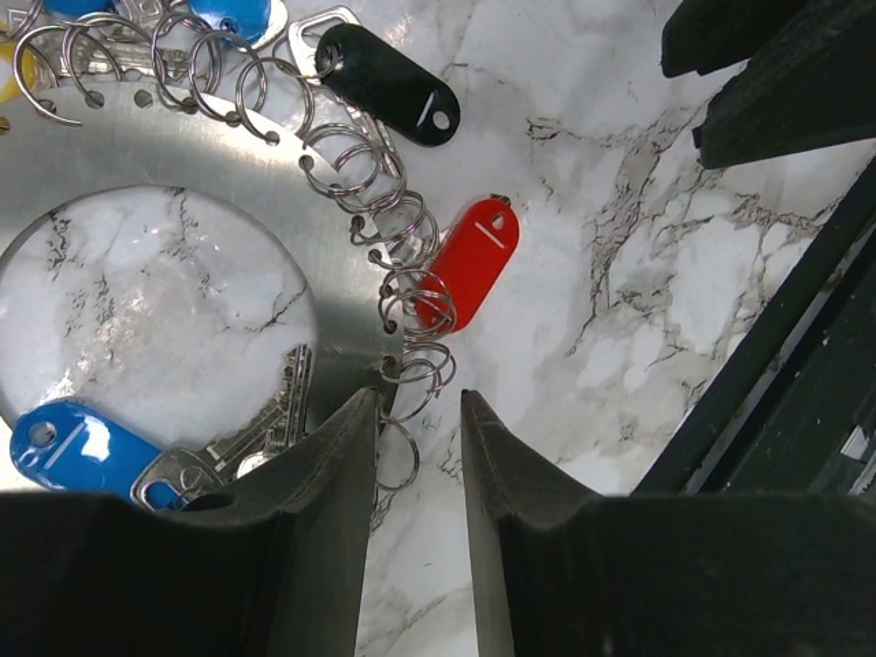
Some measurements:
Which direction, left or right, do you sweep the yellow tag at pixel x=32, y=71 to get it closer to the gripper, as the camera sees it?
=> right
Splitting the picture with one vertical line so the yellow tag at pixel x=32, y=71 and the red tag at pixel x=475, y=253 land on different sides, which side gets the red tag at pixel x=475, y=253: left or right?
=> right
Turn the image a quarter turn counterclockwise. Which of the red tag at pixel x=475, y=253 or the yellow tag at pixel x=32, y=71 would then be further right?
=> the red tag
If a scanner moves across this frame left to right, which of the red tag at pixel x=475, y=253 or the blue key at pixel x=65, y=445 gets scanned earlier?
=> the blue key
